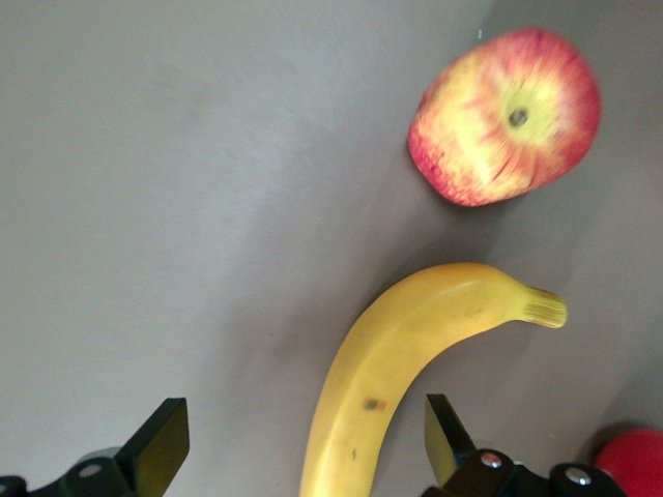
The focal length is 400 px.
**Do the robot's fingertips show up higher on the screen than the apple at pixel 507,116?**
No.

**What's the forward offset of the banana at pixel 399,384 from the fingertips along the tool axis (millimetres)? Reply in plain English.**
Along the gripper's pointing direction, the banana at pixel 399,384 lies ahead of the fingertips by 25 millimetres.

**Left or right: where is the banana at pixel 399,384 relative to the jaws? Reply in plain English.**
To grasp the banana at pixel 399,384, the jaws have to slide right.

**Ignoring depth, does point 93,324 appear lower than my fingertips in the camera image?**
No.

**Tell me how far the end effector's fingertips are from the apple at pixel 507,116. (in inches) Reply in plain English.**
Straight-line range from the fingertips to the apple at pixel 507,116: 5.4 inches.

